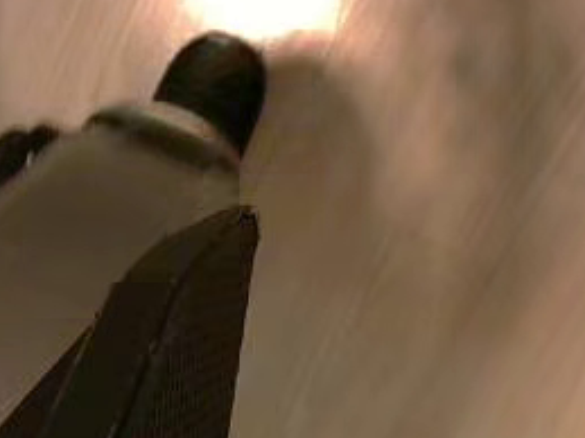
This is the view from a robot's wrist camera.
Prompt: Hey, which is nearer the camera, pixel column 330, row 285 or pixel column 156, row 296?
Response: Pixel column 156, row 296.

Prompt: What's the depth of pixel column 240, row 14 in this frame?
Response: 60.0 cm.

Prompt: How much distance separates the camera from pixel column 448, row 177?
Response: 62.4 cm.

